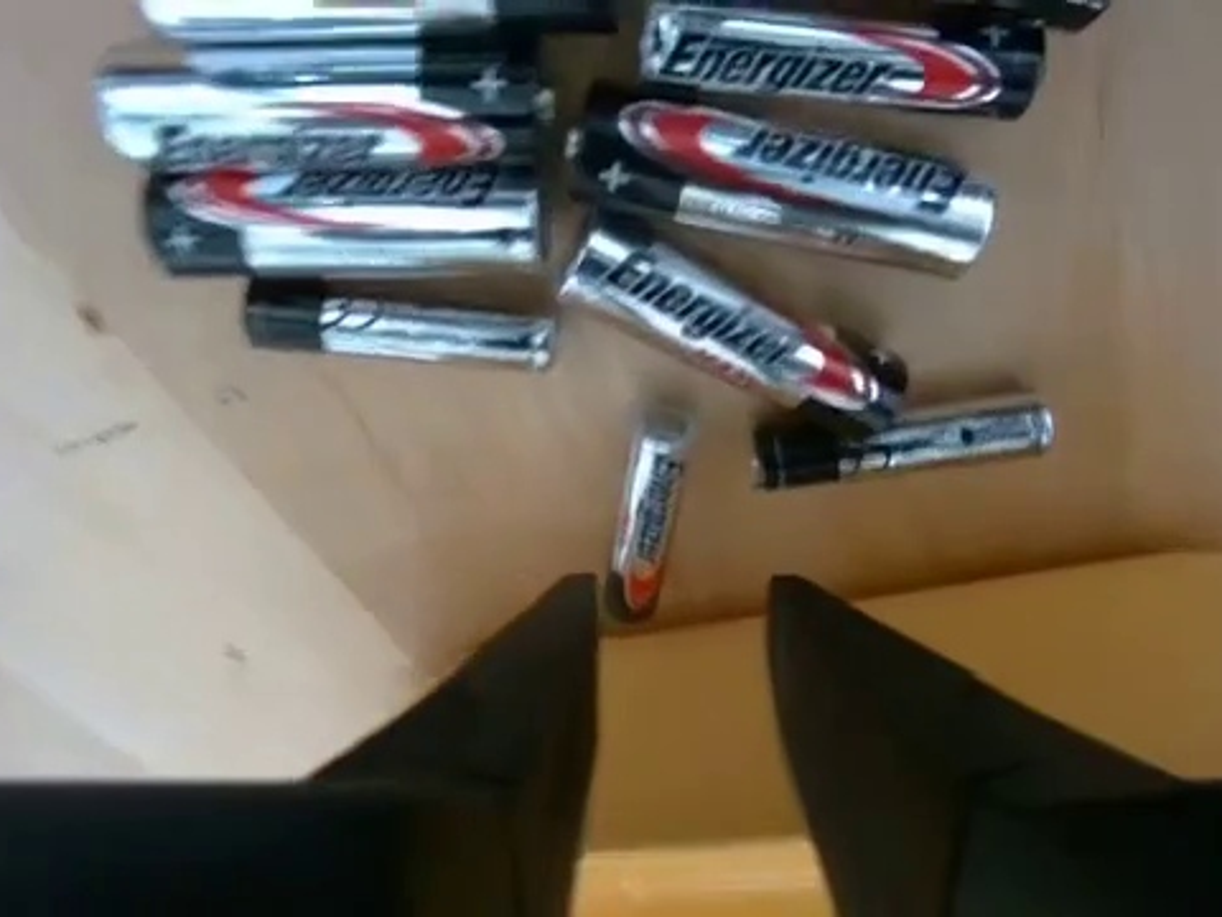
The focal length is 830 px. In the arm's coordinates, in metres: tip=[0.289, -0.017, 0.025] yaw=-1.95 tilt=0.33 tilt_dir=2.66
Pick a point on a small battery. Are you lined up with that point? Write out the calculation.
Small battery: pixel (650, 510)
Going straight down, the gripper lands at: (695, 455)
Gap right in the image ≈ -0.007 m
Gap up in the image ≈ -0.009 m
Image right, in the arm's axes = (cos(yaw), sin(yaw)) = (cos(-1.95), sin(-1.95)) = (-0.370, -0.929)
Image up, in the arm's axes = (-sin(yaw), cos(yaw)) = (0.929, -0.370)
Move = gap right * image right + gap up * image up = -0.007 * (-0.370, -0.929) + (-0.009) * (0.929, -0.370) = (-0.006, 0.010) m
New position = tip + move = (0.289, -0.017) + (-0.006, 0.010) = (0.283, -0.007) m
Distance to move = sqrt((-0.006)^2 + 0.010^2) = 0.012 m
Lined up (within 0.02 m)? 0.012 < 0.02, so yes
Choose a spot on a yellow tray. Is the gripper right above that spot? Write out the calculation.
Yellow tray: pixel (1078, 689)
Going straight down, the gripper lands at: (695, 455)
Gap right in the image ≈ 0.053 m
Gap up in the image ≈ -0.010 m
Image right, in the arm's axes = (cos(yaw), sin(yaw)) = (cos(-1.95), sin(-1.95)) = (-0.370, -0.929)
Image up, in the arm's axes = (-sin(yaw), cos(yaw)) = (0.929, -0.370)
Move = gap right * image right + gap up * image up = 0.053 * (-0.370, -0.929) + (-0.010) * (0.929, -0.370) = (-0.029, -0.046) m
New position = tip + move = (0.289, -0.017) + (-0.029, -0.046) = (0.260, -0.063) m
Distance to move = sqrt((-0.029)^2 + (-0.046)^2) = 0.054 m
Lined up (within 0.02 m)? 0.054 >= 0.02, so no
